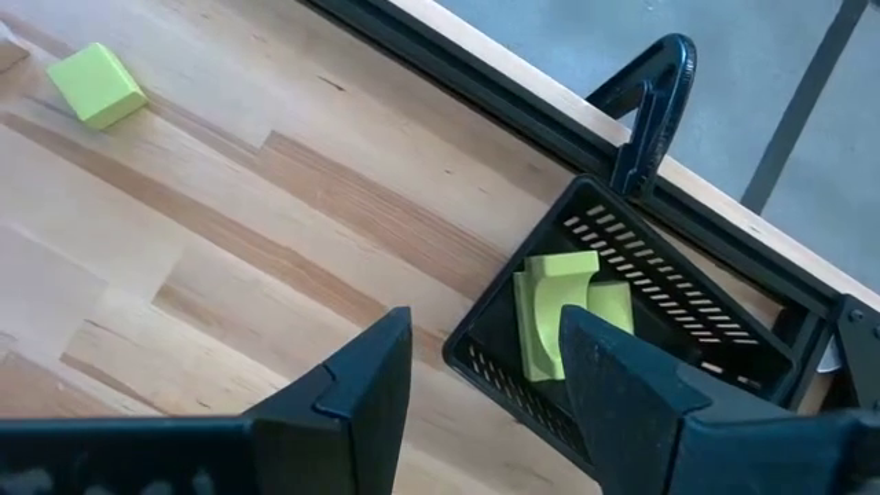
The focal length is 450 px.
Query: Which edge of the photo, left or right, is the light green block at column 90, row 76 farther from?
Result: right
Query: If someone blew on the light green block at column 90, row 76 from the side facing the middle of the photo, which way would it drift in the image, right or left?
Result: left
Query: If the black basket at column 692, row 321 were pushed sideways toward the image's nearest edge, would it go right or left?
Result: right
